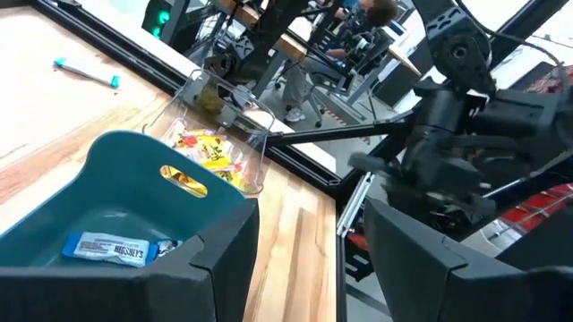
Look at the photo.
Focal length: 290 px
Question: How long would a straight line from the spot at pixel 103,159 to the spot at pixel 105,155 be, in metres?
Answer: about 0.006 m

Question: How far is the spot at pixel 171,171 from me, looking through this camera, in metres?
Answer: about 0.343 m

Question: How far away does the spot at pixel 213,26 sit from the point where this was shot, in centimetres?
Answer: about 264.3 cm

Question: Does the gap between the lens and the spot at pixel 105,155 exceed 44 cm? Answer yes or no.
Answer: no

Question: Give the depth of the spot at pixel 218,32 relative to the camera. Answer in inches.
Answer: about 105.2 in

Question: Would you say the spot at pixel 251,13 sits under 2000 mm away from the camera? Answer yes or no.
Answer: yes

